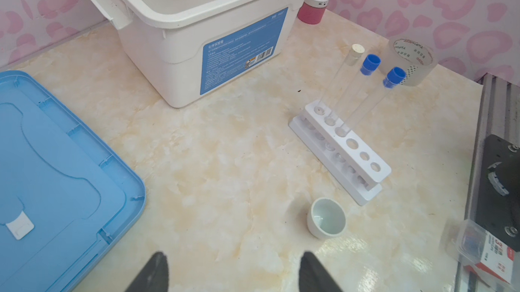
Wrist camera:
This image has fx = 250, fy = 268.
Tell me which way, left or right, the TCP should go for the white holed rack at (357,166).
Easy: right.
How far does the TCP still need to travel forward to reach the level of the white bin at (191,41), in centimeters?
The white bin at (191,41) is 26.8 cm ahead.
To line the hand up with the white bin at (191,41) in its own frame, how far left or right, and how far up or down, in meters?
To line the gripper up with the white bin at (191,41) in its own frame, it should move 0.045 m to the left and 0.029 m up.
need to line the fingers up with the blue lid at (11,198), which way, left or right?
Hmm, left.
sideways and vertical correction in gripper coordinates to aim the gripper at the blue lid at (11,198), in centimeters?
In the end effector's frame, pointing the fingers straight at the blue lid at (11,198) calls for a shift of 26.4 cm to the left and 12.8 cm down.
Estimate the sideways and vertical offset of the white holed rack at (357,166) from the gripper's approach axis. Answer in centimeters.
You'd move 17.5 cm to the right and 11.6 cm down.
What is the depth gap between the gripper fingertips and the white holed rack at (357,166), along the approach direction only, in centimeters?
21.5 cm or so.
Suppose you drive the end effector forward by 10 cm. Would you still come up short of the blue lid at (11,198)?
Yes
